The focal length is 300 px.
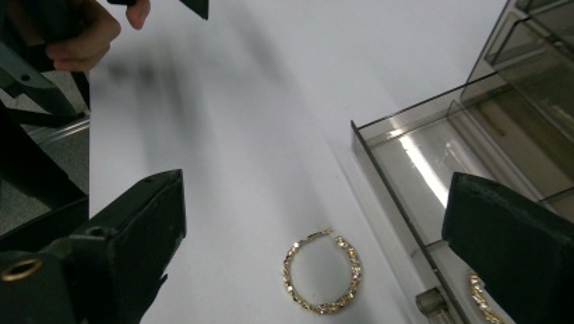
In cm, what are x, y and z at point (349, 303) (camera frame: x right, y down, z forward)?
(3.3, 7.5, 16.2)

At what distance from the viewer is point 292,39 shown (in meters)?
0.269

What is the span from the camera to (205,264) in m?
0.185

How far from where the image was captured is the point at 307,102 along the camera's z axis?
233 millimetres

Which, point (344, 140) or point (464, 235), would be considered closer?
point (464, 235)

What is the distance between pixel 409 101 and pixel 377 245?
0.353 ft

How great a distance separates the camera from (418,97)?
0.219m

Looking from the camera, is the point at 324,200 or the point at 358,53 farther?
the point at 358,53

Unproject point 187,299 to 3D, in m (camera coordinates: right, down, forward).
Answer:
(-0.058, 0.081, 0.177)

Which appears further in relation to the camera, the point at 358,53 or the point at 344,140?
the point at 358,53

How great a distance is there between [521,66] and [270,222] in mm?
162

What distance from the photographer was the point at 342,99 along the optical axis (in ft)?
0.750

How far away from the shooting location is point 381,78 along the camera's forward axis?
232mm

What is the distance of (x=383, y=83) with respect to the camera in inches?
9.06

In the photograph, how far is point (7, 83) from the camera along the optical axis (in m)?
0.133

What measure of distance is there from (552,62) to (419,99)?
0.080 meters

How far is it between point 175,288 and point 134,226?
14.0 centimetres

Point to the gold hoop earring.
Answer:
[321, 271]
